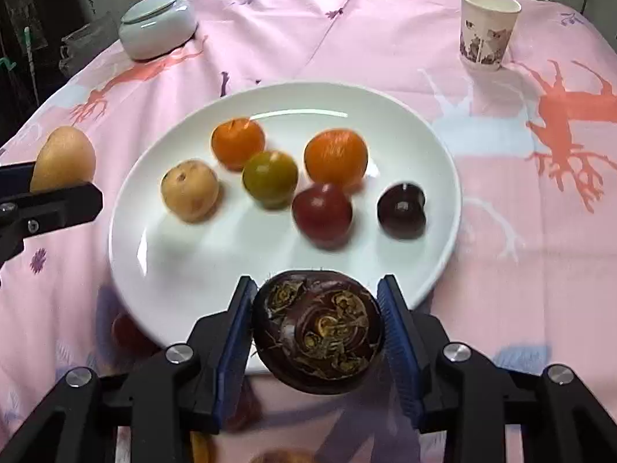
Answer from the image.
If you swept your gaze across the photo from one side edge to the other, which edge, left or right, should you start from to reach the paper cup as early as possible? right
Assuming the dark brown wrinkled fruit seen at (316, 323) and the dark purple fruit seen at (400, 210) were identical in real size, which would cover fewer pixels, the dark purple fruit seen at (400, 210) or the dark brown wrinkled fruit seen at (316, 323)? the dark purple fruit
If the column index for the dark brown wrinkled fruit seen at (316, 323) were accidentally copied from the paper cup, would it be too small or too large, with columns numbered left to right? too large
